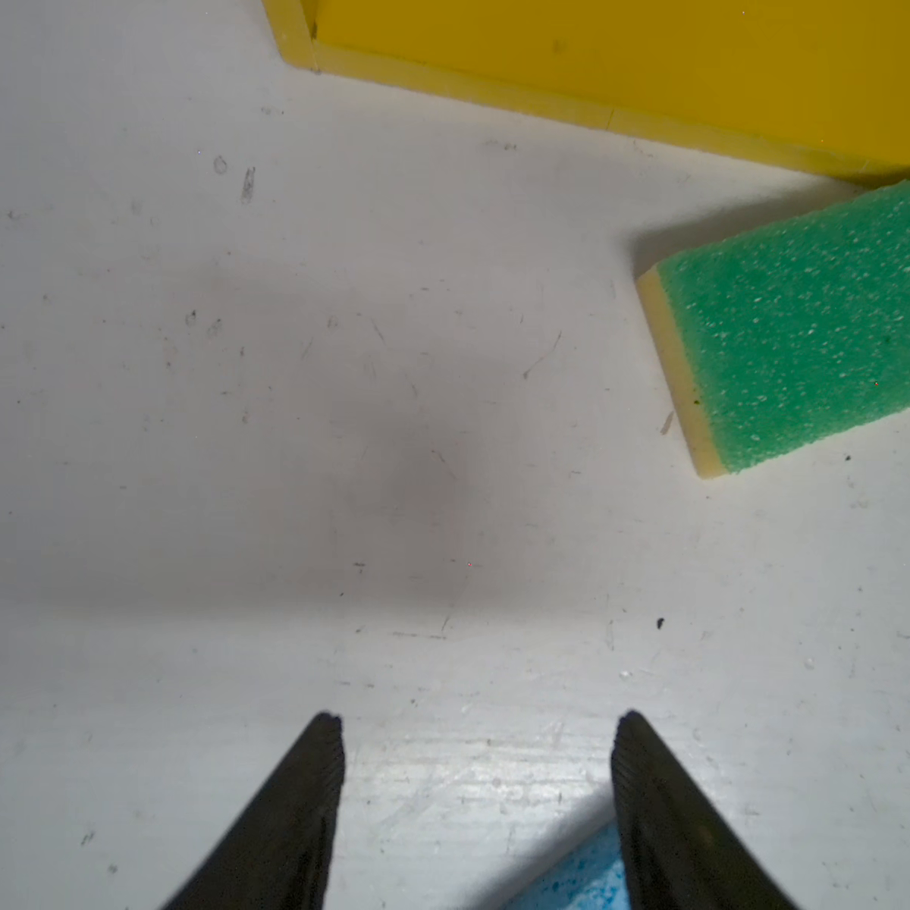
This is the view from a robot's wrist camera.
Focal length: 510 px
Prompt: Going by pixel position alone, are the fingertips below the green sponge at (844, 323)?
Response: yes

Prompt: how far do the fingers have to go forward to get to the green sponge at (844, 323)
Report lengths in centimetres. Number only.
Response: 10.0

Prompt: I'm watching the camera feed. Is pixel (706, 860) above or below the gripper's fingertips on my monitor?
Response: below

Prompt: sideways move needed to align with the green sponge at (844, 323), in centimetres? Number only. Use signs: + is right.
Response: 12.0

